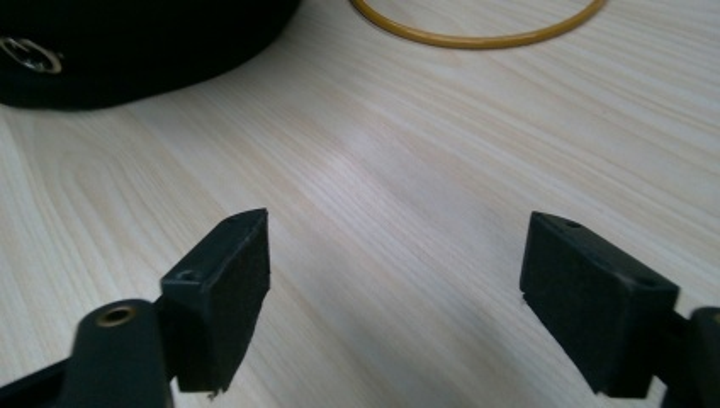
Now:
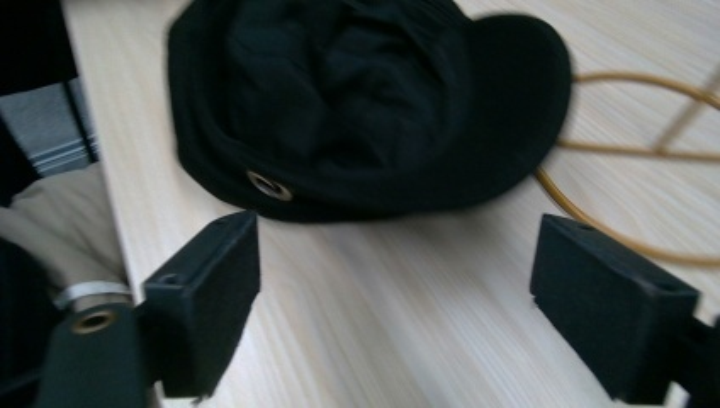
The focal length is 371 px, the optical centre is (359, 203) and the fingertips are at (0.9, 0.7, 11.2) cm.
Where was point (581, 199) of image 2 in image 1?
[402, 17]
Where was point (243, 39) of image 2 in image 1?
out of view
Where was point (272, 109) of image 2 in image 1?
out of view
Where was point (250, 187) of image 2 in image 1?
[17, 67]
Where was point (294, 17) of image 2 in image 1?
out of view
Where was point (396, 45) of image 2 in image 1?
out of view
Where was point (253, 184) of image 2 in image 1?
[15, 59]
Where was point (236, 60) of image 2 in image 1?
out of view
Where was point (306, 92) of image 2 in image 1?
out of view
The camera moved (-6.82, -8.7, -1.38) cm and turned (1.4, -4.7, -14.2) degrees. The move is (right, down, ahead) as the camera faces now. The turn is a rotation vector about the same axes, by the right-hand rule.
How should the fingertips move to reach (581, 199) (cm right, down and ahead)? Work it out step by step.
Same point in image 1: (402, 17)
Lens distortion: small
With the camera's turn undone = (402, 17) rotated by (-1.4, 4.7, 14.2) degrees = (476, 45)
Parallax in y = 45 - 199 = -154 px
Pixels from centre = 45 - 203 = -158 px
Depth = (focal length * move down - pixels from centre * move ahead) / parallax = (371 * (-8.7) - (-158) * (-1.38)) / (-154) = (-3227.7 - 218.04) / (-154) = -3445.74 / (-154) = 22.4 cm
Right of the camera ~ 13.6 cm
Down from the camera ~ -0.2 cm
From the fingertips = (right, down, depth) - fingertips = (13.6, -0.2, 22.4) - (0.9, 0.7, 11.2) = (12.7, -0.9, 11.2) cm
Between the fingers? no
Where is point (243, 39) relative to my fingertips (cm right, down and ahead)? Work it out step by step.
Same point in image 1: out of view, so can't triangulate
Estimated depth ~ 22.4 cm
Right of the camera = (x - centre x) * depth / focal length = (243 - 359) * 22.4 / 371 = -7.0 cm
Down from the camera = (y - centre y) * depth / focal length = (39 - 203) * 22.4 / 371 = -9.9 cm
From the fingertips = (right, down, depth) - fingertips = (-7.0, -9.9, 22.4) - (0.9, 0.7, 11.2) = (-7.9, -10.6, 11.2) cm
Between the fingers? no
